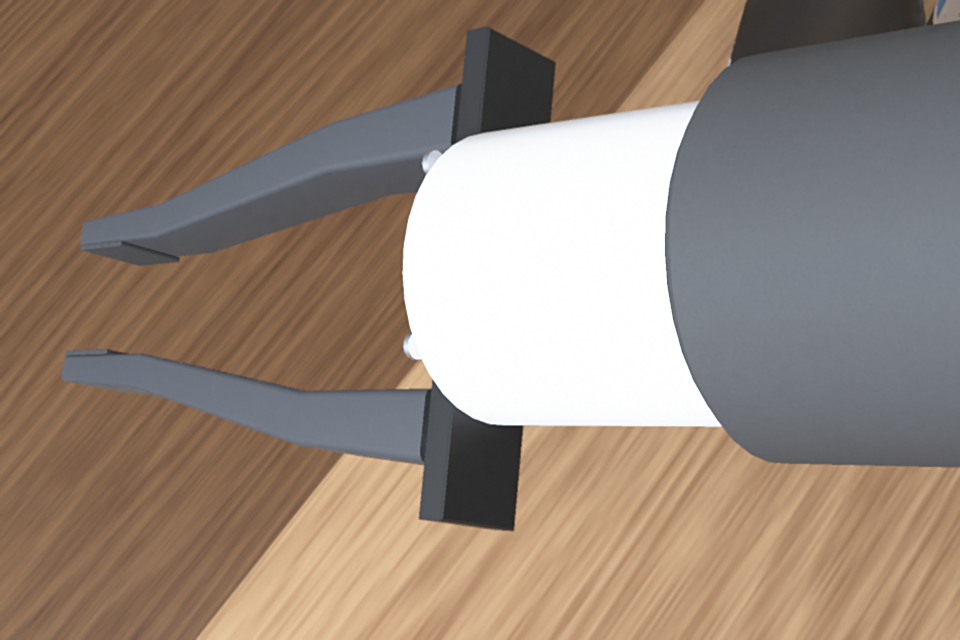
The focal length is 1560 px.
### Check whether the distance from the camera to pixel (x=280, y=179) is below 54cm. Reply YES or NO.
YES

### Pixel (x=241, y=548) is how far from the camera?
Approx. 122.4cm

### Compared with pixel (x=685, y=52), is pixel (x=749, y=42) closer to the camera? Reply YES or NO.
YES

